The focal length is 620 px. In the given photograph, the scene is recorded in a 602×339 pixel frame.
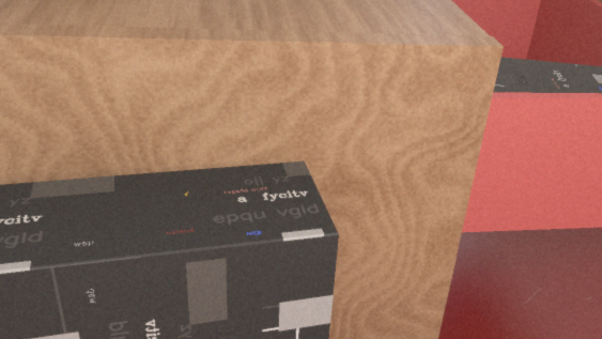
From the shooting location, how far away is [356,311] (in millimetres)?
386

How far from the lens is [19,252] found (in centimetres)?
24.6

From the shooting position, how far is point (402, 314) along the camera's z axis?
0.392 m

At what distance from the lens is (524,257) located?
61.4 centimetres

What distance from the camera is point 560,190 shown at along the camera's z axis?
1.266ft

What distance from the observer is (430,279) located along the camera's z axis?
37.9 centimetres

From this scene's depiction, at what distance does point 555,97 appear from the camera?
0.351 meters

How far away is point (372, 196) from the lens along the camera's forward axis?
34.1 cm

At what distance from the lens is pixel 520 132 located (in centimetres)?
35.9
